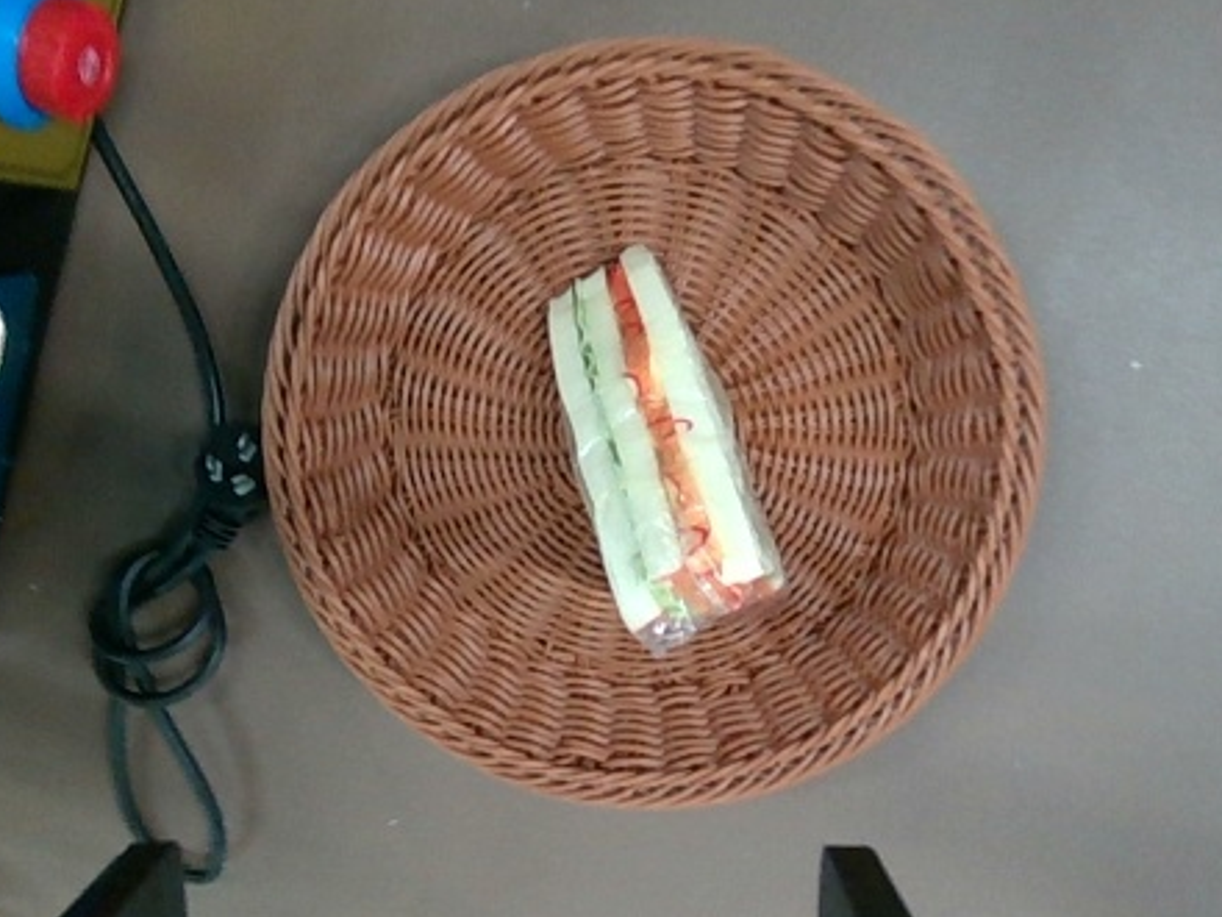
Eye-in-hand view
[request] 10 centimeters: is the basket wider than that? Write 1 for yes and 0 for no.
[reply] 1
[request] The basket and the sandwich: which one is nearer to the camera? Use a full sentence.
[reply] Between the sandwich and the basket, the nearer to the camera turns out to be the sandwich.
